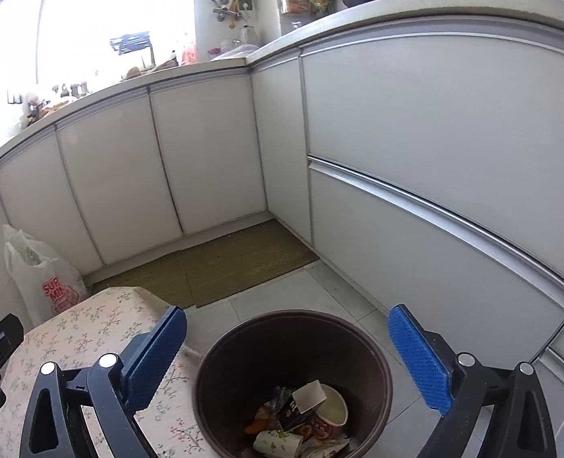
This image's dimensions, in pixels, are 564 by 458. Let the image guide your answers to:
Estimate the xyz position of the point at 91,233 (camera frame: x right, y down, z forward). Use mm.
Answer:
(-783, 10, 807)

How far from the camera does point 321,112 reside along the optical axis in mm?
572

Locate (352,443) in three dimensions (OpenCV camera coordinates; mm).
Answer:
(128, 398, 322)

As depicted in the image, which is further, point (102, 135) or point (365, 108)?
point (102, 135)

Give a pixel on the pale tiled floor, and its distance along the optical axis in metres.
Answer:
(329,291), 0.785 metres

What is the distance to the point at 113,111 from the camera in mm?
680

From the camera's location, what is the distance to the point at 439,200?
35.7 cm

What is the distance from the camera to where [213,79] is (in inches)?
31.83

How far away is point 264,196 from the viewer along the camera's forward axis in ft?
3.710

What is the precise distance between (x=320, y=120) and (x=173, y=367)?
0.621 metres

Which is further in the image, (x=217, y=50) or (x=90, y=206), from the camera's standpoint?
(x=217, y=50)

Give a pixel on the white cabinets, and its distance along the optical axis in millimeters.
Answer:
[430, 146], 339 millimeters

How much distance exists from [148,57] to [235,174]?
0.836 m

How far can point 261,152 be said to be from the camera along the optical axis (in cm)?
100.8

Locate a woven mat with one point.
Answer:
[216, 263]

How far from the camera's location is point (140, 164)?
0.818m

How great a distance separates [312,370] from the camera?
42.5 centimetres

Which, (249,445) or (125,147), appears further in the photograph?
(125,147)

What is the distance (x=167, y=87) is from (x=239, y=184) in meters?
0.513

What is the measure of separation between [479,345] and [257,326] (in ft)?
1.357

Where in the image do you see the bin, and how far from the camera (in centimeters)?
[295, 396], 33.3 centimeters
